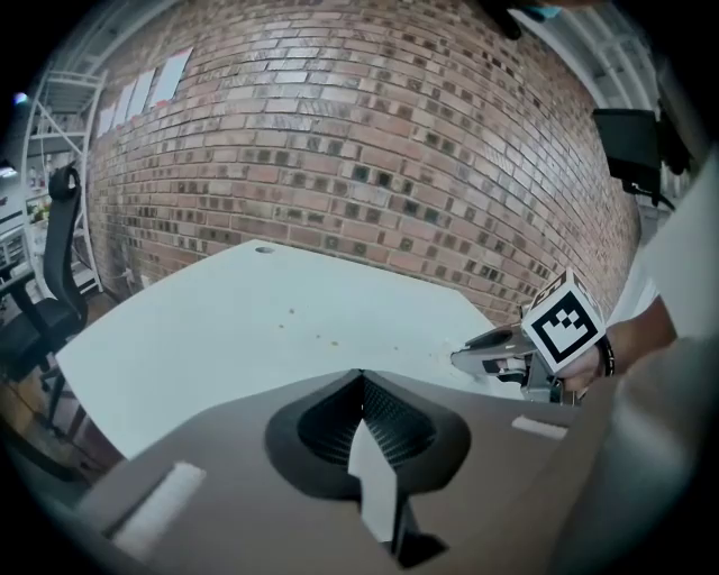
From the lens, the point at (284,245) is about 22 inches away.
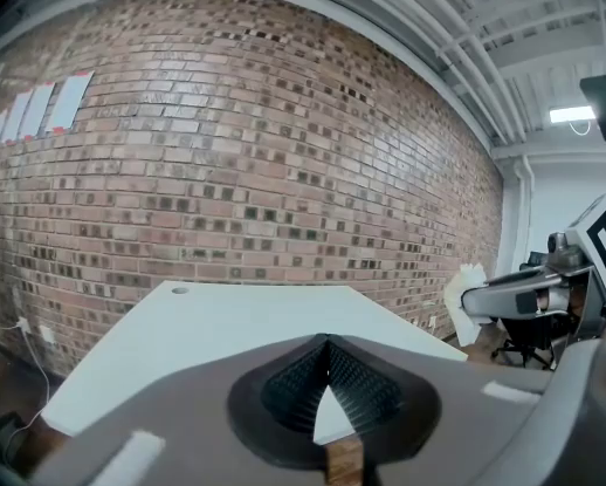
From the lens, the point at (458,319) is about 5 inches away.
